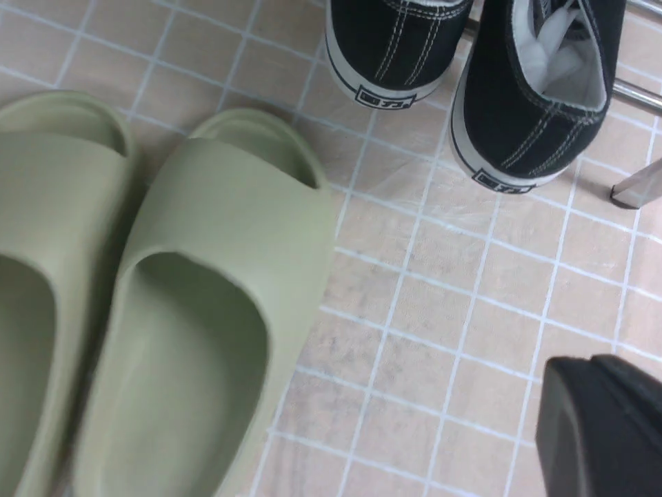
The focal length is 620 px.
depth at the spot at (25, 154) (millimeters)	323
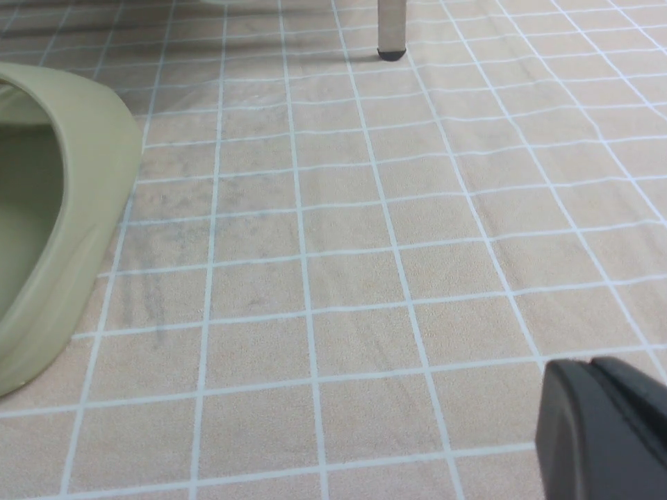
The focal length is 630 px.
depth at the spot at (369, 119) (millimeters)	421
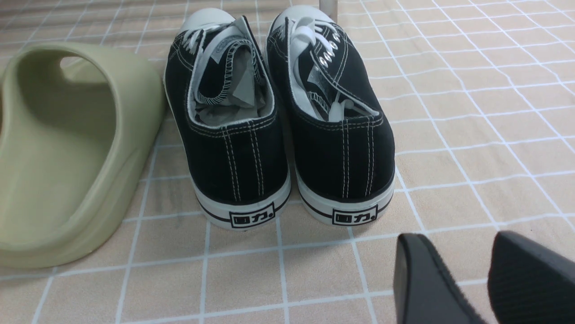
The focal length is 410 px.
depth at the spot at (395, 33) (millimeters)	483
